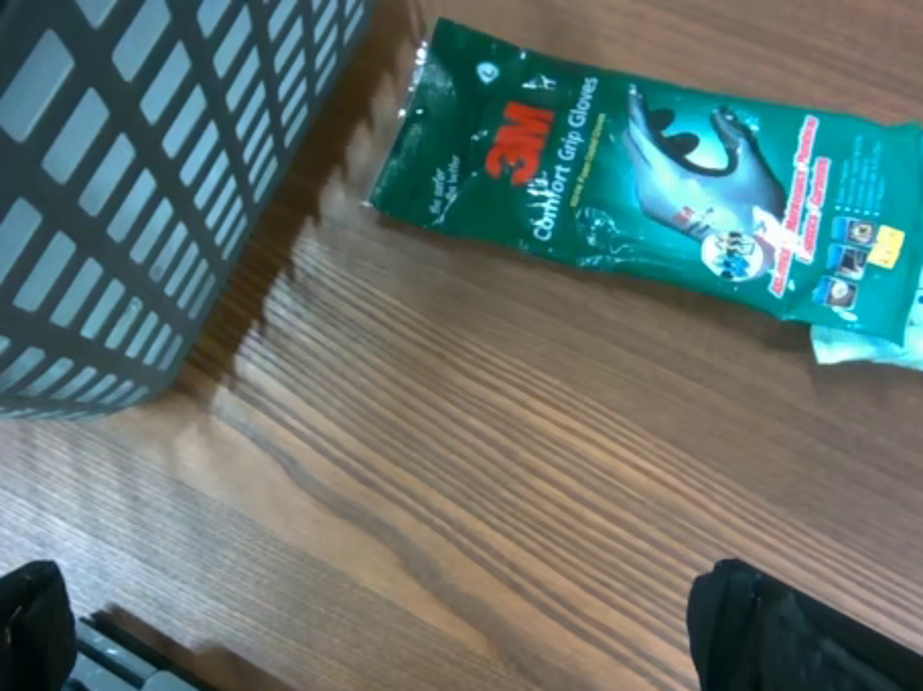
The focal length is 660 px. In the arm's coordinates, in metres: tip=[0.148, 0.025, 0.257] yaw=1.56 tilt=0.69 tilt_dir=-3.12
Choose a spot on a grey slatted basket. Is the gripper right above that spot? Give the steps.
Grey slatted basket: at (45, 215)
Spot straight below the gripper: (400, 544)
Error right in the picture ≈ -0.100 m
Error up in the picture ≈ 0.095 m
Picture right, in the arm's axes = (cos(yaw), sin(yaw)) = (cos(1.56), sin(1.56)) = (0.011, 1.000)
Picture up, in the arm's axes = (-sin(yaw), cos(yaw)) = (-1.000, 0.011)
Move = error right × picture right + error up × picture up = -0.100 × (0.011, 1.000) + 0.095 × (-1.000, 0.011) = (-0.096, -0.099) m
New position = tip + move = (0.148, 0.025) + (-0.096, -0.099) = (0.052, -0.074) m
Length of the move = √((-0.096)² + (-0.099)²) = 0.138 m
Lined up (within 0.02 m)? 0.138 ≥ 0.02, so no
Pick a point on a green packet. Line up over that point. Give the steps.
Green packet: at (743, 199)
Spot straight below the gripper: (400, 544)
Error right in the picture ≈ 0.191 m
Error up in the picture ≈ 0.190 m
Picture right, in the arm's axes = (cos(yaw), sin(yaw)) = (cos(1.56), sin(1.56)) = (0.011, 1.000)
Picture up, in the arm's axes = (-sin(yaw), cos(yaw)) = (-1.000, 0.011)
Move = error right × picture right + error up × picture up = 0.191 × (0.011, 1.000) + 0.190 × (-1.000, 0.011) = (-0.188, 0.193) m
New position = tip + move = (0.148, 0.025) + (-0.188, 0.193) = (-0.040, 0.218) m
Length of the move = √((-0.188)² + 0.193²) = 0.269 m
Already lined up (within 0.02 m)? 0.269 ≥ 0.02, so no
